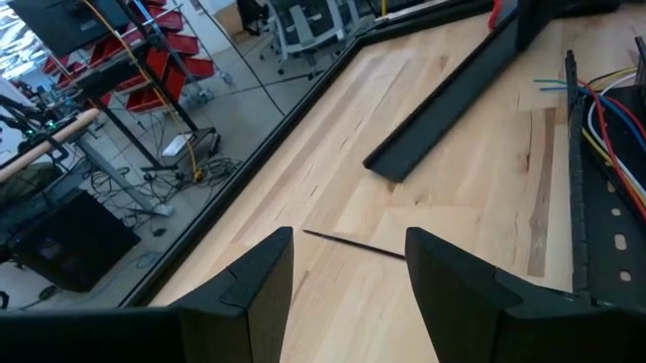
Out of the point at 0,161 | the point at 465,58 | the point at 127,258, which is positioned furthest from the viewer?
the point at 127,258

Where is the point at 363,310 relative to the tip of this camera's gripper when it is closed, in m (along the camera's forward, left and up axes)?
(0.141, -0.019, -0.077)

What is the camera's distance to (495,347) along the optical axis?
61 mm

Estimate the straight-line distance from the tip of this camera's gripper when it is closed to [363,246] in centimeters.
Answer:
19.4

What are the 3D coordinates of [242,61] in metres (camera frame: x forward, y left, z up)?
(4.178, 1.063, 1.589)

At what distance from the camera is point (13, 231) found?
6.290 feet

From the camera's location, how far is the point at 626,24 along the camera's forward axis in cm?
37.1

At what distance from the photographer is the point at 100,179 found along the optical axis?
2446 mm

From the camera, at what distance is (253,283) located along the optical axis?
0.214ft

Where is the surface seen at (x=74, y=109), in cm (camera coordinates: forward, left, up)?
(223.5, 173.9, 52.2)

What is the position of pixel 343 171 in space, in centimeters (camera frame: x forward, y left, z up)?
(39.9, -2.2, 1.6)

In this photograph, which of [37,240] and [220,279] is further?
[37,240]

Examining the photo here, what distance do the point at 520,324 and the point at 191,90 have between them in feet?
14.139

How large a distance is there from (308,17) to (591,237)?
240.5cm

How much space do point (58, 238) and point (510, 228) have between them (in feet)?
8.233

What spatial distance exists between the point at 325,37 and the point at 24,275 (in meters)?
2.777

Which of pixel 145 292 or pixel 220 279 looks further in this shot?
pixel 145 292

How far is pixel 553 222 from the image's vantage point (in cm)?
23.6

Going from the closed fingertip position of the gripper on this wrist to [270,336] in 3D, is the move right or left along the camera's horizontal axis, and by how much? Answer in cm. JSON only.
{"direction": "left", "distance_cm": 2.3}

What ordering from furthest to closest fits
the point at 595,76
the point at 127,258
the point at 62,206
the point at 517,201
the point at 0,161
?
the point at 127,258 → the point at 62,206 → the point at 0,161 → the point at 595,76 → the point at 517,201

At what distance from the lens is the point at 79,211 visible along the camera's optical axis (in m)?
2.063

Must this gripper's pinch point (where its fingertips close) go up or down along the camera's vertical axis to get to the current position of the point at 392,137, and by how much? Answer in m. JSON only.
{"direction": "up", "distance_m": 0.076}

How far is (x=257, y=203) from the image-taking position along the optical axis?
431mm

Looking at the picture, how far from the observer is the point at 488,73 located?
41.5cm

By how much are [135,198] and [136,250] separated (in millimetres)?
455

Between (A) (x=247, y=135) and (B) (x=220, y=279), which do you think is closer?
(B) (x=220, y=279)

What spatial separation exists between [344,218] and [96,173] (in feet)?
8.921
